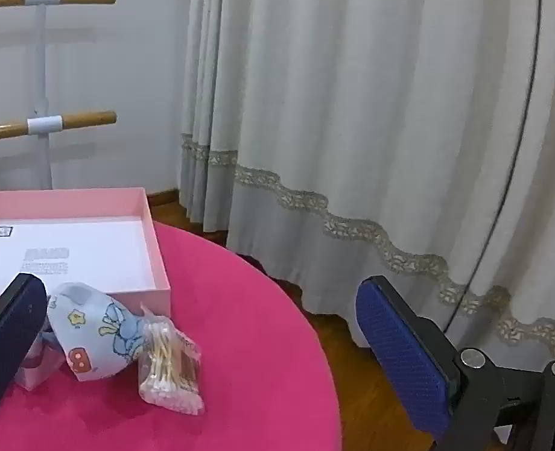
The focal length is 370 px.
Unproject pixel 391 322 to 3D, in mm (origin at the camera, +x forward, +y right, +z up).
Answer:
(98, 32, -27)

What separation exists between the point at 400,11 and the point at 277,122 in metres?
0.648

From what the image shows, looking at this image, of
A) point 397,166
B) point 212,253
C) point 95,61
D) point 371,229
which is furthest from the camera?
point 95,61

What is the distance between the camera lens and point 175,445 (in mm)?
275

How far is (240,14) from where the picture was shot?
1.308m

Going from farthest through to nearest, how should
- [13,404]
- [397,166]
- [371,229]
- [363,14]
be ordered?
1. [371,229]
2. [397,166]
3. [363,14]
4. [13,404]

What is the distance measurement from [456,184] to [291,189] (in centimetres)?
60.9

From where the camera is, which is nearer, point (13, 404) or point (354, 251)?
point (13, 404)

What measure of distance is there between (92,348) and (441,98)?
3.162ft

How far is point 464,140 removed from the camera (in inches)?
36.76

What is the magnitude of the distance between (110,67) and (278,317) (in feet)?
5.096

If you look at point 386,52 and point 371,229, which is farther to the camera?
point 371,229

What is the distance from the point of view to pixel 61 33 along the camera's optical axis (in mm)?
1254

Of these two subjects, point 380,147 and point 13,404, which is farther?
point 380,147

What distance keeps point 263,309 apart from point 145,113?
63.27 inches

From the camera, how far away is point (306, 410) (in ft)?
1.093

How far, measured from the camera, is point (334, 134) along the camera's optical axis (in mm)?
1211

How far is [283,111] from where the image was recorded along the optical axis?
1348 mm

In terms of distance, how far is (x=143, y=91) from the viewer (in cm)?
169.2

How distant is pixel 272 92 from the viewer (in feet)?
4.406

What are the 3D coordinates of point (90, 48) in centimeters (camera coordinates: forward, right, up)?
(138.4, -81.3, 79.1)

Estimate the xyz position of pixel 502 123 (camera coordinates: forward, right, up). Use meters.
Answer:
(0.819, 0.596, 0.233)

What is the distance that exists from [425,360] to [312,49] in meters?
1.198
